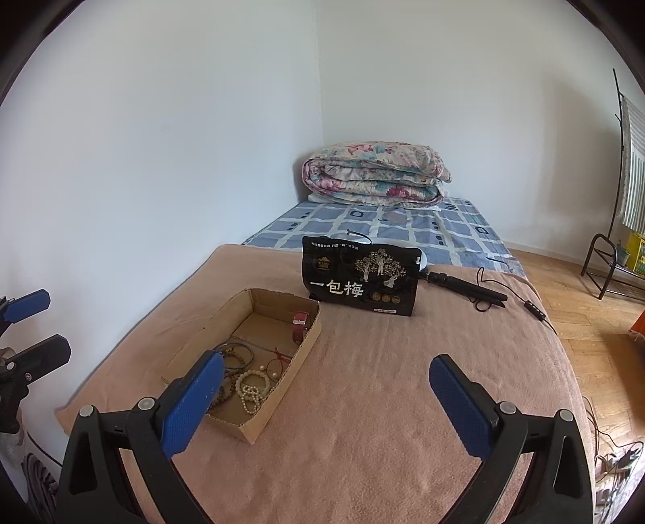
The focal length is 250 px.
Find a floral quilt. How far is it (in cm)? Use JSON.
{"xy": [377, 173], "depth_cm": 112.0}
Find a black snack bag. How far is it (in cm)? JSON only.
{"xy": [375, 277], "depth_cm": 47.5}
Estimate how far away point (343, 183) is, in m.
1.180
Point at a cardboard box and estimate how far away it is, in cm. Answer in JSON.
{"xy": [258, 317], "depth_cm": 49.3}
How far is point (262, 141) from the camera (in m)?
0.886
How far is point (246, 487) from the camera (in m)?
0.218
